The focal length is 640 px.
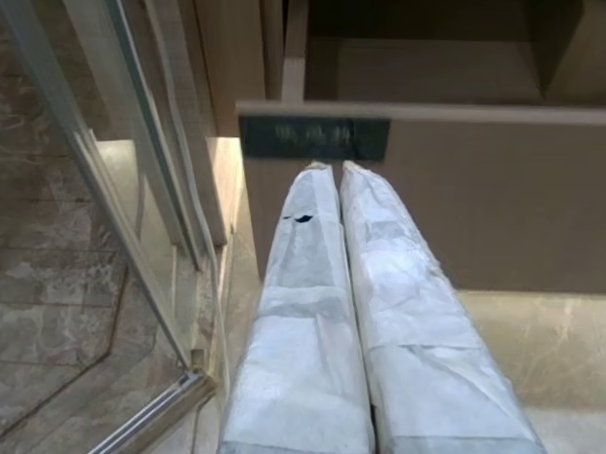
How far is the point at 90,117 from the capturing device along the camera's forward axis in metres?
0.389

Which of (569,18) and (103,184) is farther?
(569,18)

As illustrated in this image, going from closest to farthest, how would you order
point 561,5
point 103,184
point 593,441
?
point 103,184
point 561,5
point 593,441

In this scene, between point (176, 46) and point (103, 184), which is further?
point (176, 46)

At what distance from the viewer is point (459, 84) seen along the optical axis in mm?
661

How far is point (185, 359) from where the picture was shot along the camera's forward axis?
2.305ft

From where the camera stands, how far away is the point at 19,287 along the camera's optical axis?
2.599 feet

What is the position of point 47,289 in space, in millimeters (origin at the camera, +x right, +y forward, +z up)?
(-321, 792, -80)

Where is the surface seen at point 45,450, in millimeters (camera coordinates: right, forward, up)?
(-282, 691, -246)

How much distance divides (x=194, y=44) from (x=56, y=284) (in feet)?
1.301

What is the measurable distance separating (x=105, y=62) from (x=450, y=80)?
377mm

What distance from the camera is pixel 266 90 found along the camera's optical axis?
2.106 ft

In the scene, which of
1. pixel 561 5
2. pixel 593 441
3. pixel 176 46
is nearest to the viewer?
pixel 176 46

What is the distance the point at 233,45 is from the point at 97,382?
0.416 m

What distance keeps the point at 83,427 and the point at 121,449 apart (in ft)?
0.176

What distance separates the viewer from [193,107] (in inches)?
23.33

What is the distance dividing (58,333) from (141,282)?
31.9 cm

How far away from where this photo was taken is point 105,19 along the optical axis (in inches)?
16.39

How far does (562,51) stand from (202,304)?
486 millimetres

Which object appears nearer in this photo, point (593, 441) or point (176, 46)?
point (176, 46)

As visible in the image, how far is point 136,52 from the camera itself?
0.479 m

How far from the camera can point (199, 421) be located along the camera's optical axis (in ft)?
2.414

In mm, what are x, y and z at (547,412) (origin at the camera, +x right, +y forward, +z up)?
(284, 751, -216)
